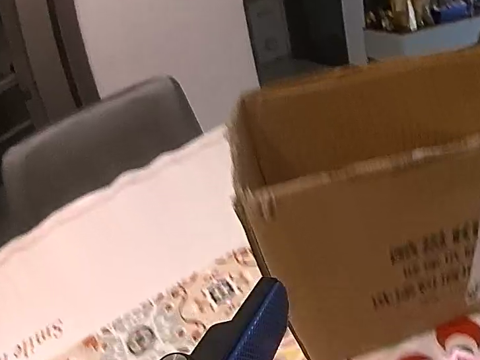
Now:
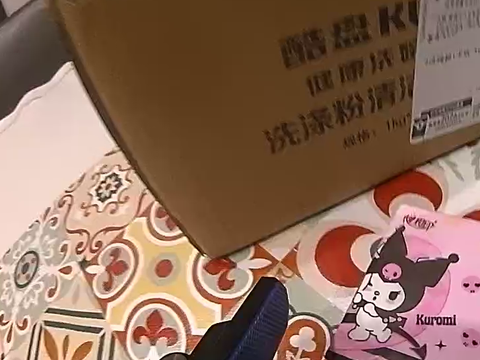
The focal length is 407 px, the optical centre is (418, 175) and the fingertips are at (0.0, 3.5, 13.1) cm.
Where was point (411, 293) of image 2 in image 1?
out of view
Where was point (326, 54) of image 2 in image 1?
[417, 255]
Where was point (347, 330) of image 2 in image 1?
out of view
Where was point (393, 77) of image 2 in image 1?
[458, 265]
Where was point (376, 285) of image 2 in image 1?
out of view
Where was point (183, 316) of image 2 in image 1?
out of view
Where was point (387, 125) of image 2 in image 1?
[451, 292]
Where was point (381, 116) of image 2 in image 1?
[448, 287]
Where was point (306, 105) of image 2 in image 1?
[400, 283]
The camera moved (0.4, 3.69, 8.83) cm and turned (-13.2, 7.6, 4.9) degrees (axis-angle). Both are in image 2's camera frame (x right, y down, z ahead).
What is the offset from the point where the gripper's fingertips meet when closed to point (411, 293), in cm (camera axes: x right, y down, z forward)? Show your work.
In image 1: out of view, so can't triangulate
Estimated depth ≈ 13.7 cm
Right of the camera = (x - centre x) * depth / focal length = (411 - 418) * 13.7 / 407 = -0.2 cm
Down from the camera = (y - centre y) * depth / focal length = (293 - 175) * 13.7 / 407 = 4.0 cm
From the fingertips = (right, down, depth) - fingertips = (-0.2, 4.0, 13.7) - (0.0, 3.5, 13.1) = (-0.2, 0.5, 0.6) cm
Between the fingers? yes
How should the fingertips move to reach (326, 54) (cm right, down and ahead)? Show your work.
In image 1: (417, 255)
Lens distortion: small
Corrected for the turn = (417, 255) rotated by (13.2, -7.6, -4.9) degrees = (366, 163)
Disparity in y = 163 - 54 = 109 px
Pixels from centre = 163 - 175 = -12 px
Depth = (focal length * move down - pixels from centre * move ahead) / disparity = (407 * 3.69 - (-12) * 8.83) / 109 = (1501.83 - (-105.96)) / 109 = 1607.79 / 109 = 14.8 cm
Right of the camera ≈ -3.5 cm
Down from the camera ≈ -4.6 cm
From the fingertips = (right, down, depth) - fingertips = (-3.5, -4.6, 14.8) - (0.0, 3.5, 13.1) = (-3.5, -8.1, 1.7) cm
Between the fingers? no
